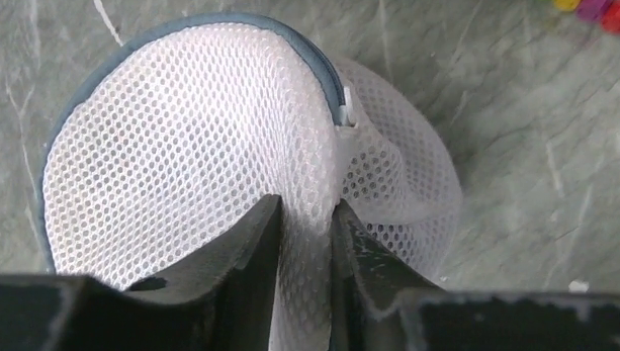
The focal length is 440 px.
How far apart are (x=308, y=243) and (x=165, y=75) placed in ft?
0.304

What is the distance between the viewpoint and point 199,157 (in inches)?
6.74

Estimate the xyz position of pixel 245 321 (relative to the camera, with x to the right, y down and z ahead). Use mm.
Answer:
(-12, 28, 86)

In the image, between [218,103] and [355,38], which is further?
[355,38]

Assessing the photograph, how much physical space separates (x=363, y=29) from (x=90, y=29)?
0.200 metres

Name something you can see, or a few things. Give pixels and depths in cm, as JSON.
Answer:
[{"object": "laundry bag", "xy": [191, 132], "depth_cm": 17.2}]

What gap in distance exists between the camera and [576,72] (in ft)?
0.712

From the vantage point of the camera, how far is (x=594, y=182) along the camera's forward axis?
0.221 metres

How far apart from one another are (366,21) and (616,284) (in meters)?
0.195

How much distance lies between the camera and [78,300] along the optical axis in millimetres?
35

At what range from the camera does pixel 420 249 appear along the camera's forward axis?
18.5 cm

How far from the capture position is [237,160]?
165 mm

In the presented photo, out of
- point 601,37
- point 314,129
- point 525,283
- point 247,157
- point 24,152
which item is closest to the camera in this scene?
point 314,129

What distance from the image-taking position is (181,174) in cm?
17.3

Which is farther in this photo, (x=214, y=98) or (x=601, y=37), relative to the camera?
(x=601, y=37)

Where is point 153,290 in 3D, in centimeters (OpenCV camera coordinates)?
(-2.5, 1.9, 7.2)

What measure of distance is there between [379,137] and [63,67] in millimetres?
272

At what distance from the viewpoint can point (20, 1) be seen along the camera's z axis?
1.083 feet
